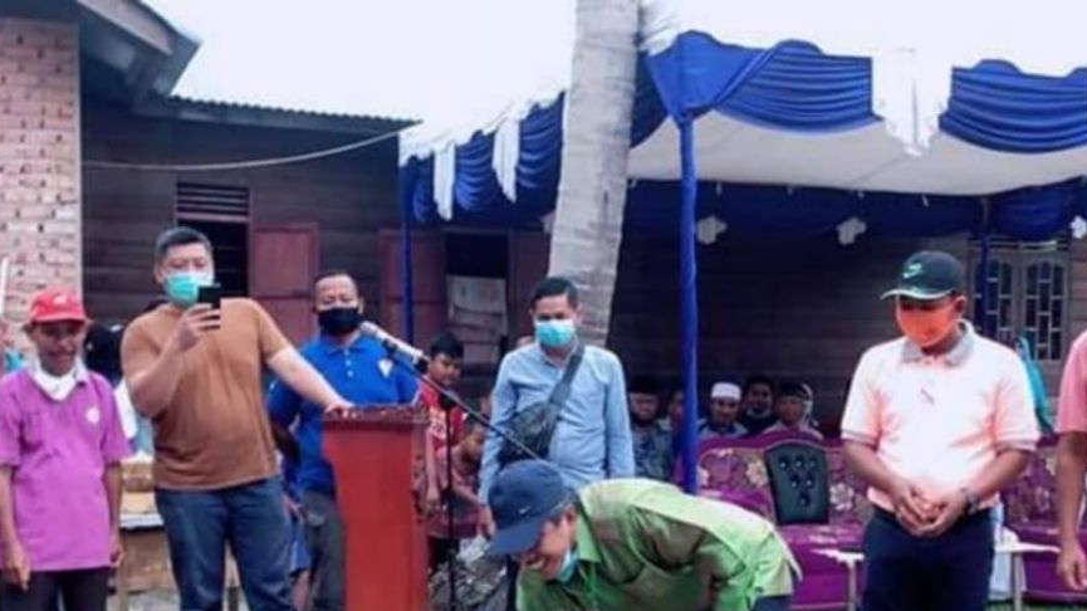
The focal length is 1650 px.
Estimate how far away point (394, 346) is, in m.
5.699
